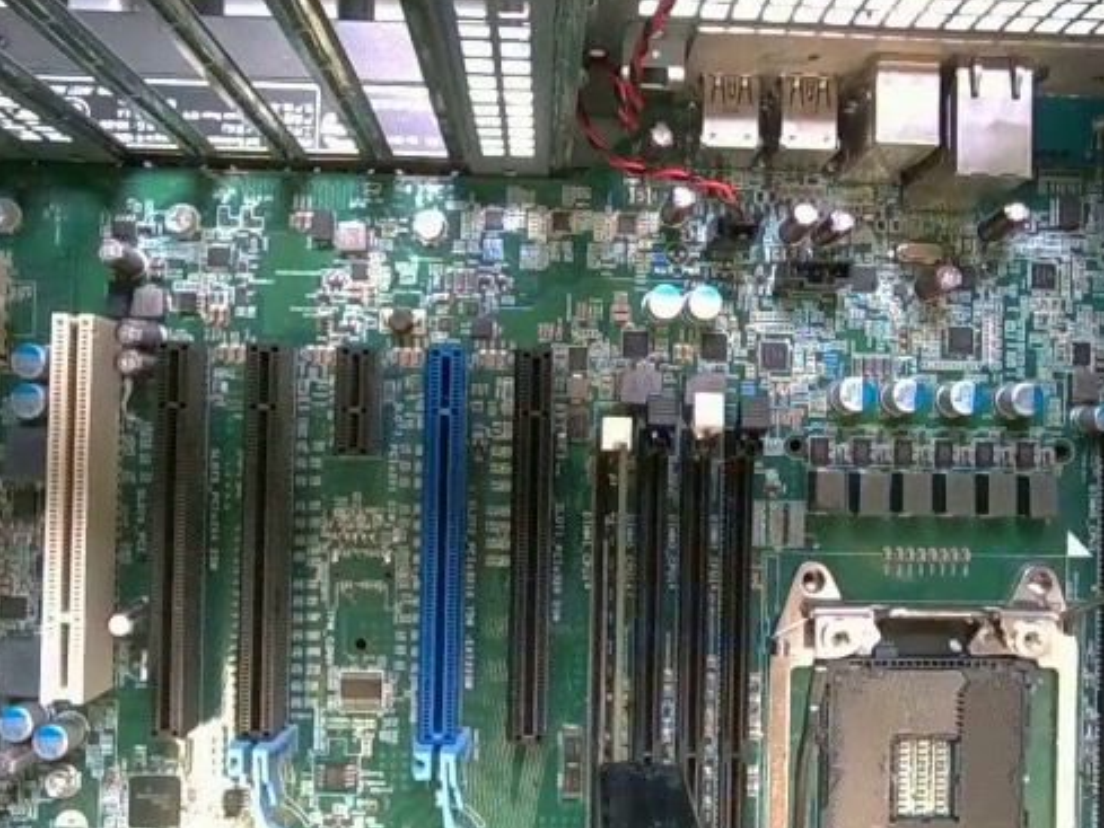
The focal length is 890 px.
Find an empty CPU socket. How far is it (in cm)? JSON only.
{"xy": [935, 765], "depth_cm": 21.3}
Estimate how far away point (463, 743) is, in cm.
20.5
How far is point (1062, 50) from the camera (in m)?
0.183
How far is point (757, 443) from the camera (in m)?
0.202
